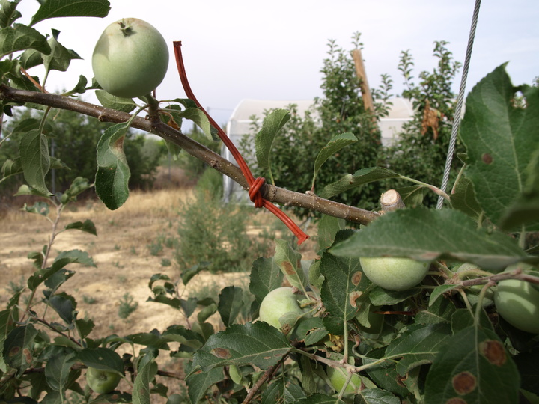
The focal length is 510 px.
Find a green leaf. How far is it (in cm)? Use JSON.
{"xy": [431, 239], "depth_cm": 23.0}
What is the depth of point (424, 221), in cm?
23.5
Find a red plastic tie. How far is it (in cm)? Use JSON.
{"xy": [238, 156], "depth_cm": 37.0}
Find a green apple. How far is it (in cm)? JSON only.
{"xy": [130, 58], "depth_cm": 33.5}
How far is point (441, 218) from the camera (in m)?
0.236
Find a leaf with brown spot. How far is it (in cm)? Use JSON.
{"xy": [468, 369], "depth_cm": 27.3}
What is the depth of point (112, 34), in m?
0.341
